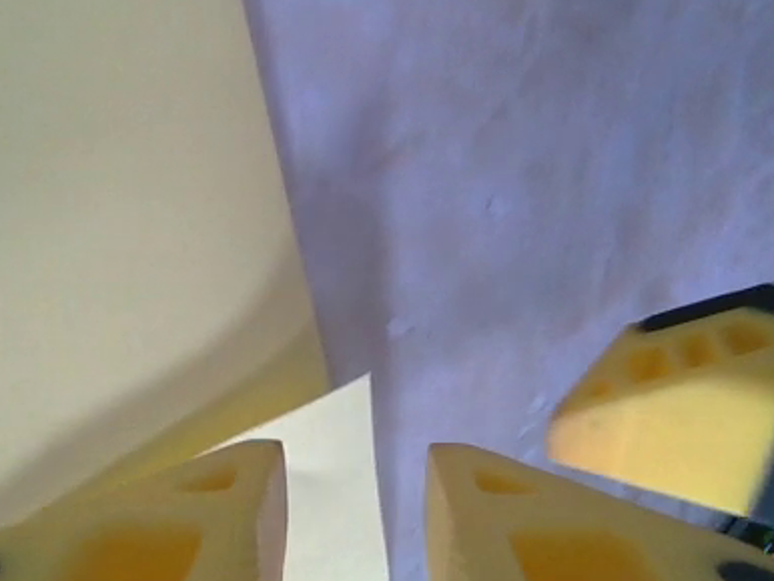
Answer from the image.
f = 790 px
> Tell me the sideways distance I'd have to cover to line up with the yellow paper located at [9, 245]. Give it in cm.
5.9 cm left
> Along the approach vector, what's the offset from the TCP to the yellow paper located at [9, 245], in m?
~0.045 m
